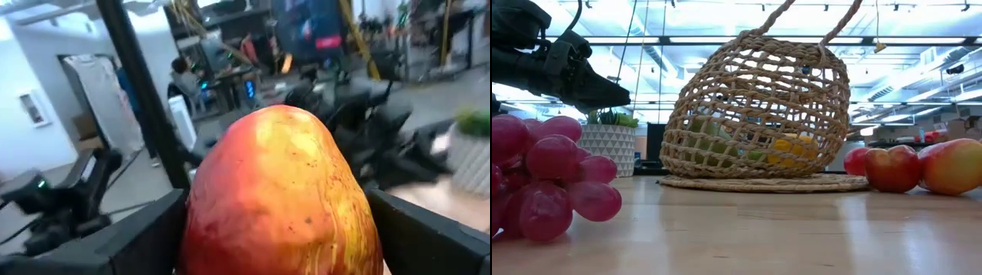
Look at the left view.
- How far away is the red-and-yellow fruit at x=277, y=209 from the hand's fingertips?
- 0.034 meters in a straight line.
